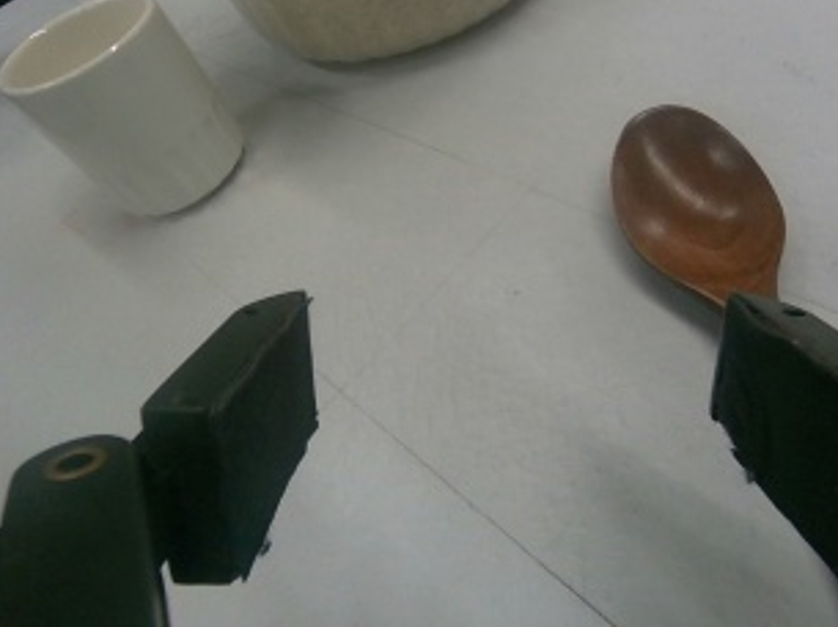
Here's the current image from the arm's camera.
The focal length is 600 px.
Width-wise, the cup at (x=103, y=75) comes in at 61 mm.
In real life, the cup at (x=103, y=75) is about 89 mm long.
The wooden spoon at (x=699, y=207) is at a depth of 160 mm.
